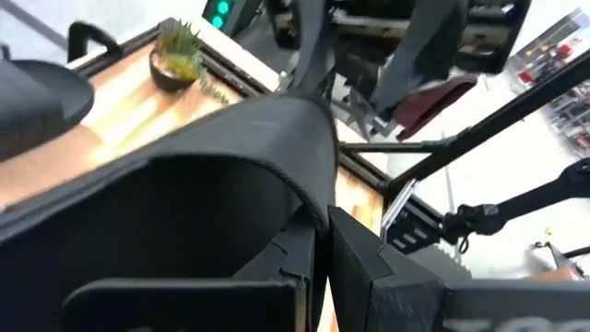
Estimate the camera's range to the surface at (400,291). Give it in cm. Round it.
~5 centimetres.

What's the camera's distance to the surface at (289,26) (cm)? Round it.
~25 centimetres.

Looking at this photo, what's the depth of the surface at (396,219) (cm)? Round it.
~91 centimetres.

What's the depth to the surface at (384,265) (cm)? Round it.
~6 centimetres.

depth of the surface at (403,290)
Give it in cm. Round it.
~5 centimetres.

Pick the nearer of the surface at (433,16) and the surface at (338,53).
The surface at (433,16).

